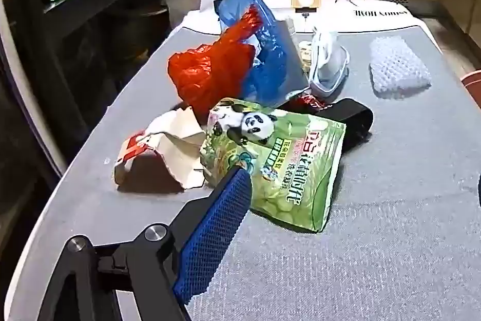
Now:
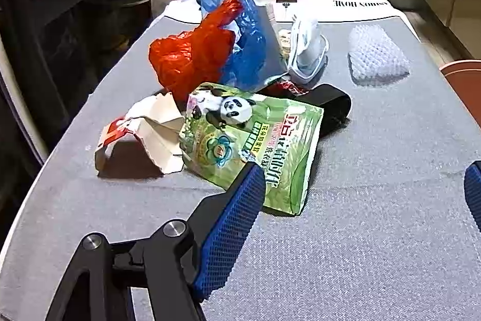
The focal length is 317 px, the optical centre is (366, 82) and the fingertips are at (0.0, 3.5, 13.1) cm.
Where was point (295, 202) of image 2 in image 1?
[318, 218]
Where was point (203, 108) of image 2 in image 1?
[224, 124]
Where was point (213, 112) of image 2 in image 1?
[234, 128]
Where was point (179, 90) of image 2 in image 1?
[199, 104]
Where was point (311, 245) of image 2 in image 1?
[333, 261]
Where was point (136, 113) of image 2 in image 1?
[156, 128]
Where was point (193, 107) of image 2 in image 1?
[214, 123]
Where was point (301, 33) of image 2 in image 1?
[322, 46]
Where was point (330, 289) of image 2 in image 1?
[351, 306]
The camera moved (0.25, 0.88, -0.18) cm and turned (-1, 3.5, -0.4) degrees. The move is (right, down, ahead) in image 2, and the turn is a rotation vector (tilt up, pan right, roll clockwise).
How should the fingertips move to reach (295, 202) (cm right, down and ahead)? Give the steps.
In image 1: (318, 218)
Lens distortion: too large to triangulate
Estimated depth ≈ 22.4 cm
Right of the camera ≈ -5.3 cm
Down from the camera ≈ 9.1 cm
From the fingertips = (right, down, depth) − fingertips = (-5.3, 9.1, 22.4) − (0.0, 3.5, 13.1) = (-5.3, 5.6, 9.3) cm
Is that point where the fingertips would close? no
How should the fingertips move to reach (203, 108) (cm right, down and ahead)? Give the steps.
In image 1: (224, 124)
Lens distortion: too large to triangulate
Estimated depth ≈ 23.9 cm
Right of the camera ≈ -13.7 cm
Down from the camera ≈ 2.2 cm
From the fingertips = (right, down, depth) − fingertips = (-13.7, 2.2, 23.9) − (0.0, 3.5, 13.1) = (-13.7, -1.3, 10.8) cm
Is that point where the fingertips would close? no
